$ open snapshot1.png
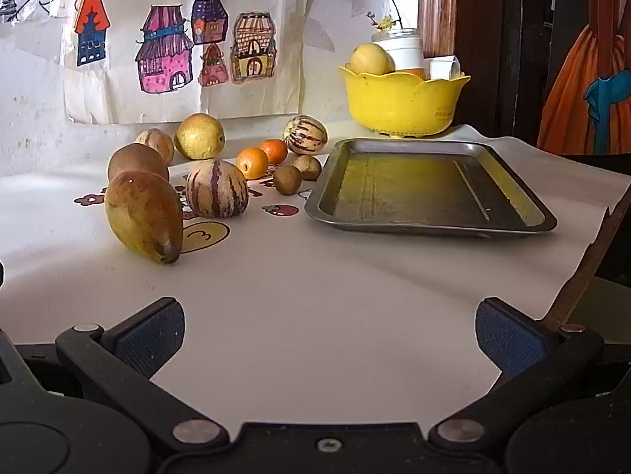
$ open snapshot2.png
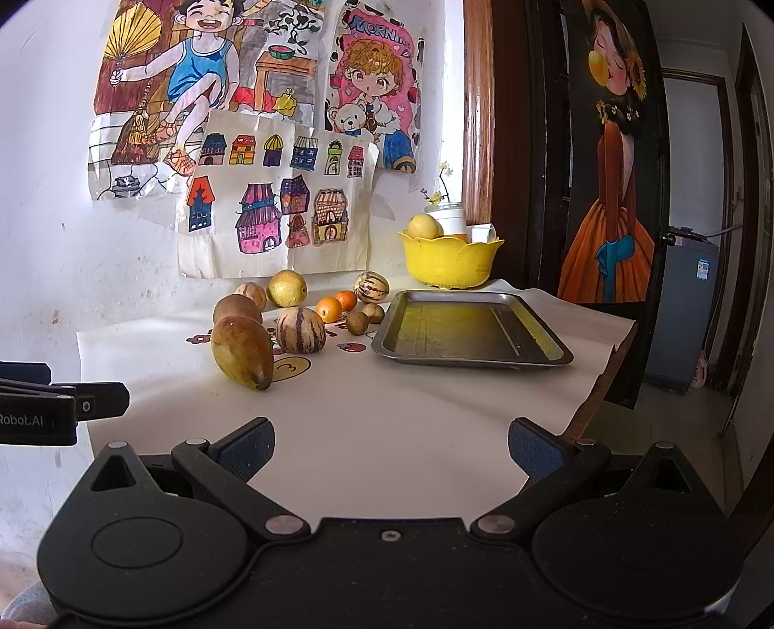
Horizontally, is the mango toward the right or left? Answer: Left.
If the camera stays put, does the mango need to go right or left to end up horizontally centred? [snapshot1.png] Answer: Right.
